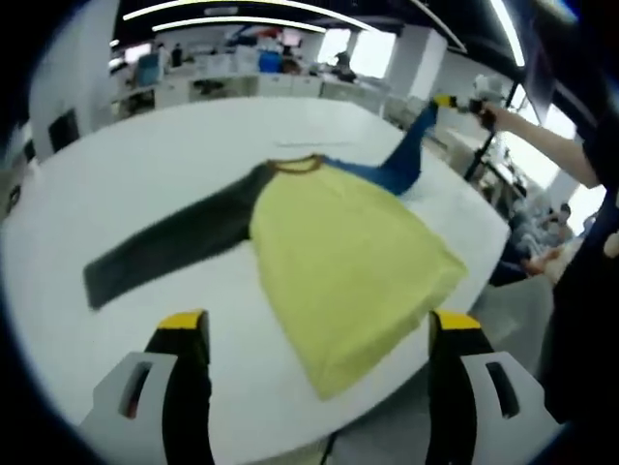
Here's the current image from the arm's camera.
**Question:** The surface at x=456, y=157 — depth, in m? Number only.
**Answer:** 1.884

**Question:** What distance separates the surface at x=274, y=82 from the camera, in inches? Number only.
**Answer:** 73.8

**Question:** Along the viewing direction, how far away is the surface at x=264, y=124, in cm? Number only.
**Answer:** 61.7

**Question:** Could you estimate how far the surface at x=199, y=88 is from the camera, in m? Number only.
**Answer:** 3.127

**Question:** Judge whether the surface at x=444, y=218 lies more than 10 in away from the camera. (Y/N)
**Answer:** Y

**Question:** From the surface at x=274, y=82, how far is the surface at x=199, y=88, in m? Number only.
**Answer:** 2.749

